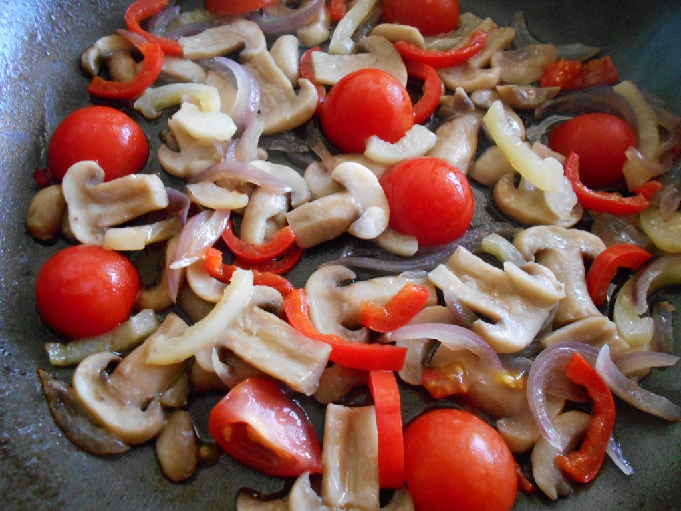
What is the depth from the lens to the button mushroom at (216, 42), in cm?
21.1
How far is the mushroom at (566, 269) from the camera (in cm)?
17.6
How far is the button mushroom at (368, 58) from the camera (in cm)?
20.9
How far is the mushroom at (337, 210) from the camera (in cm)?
17.9
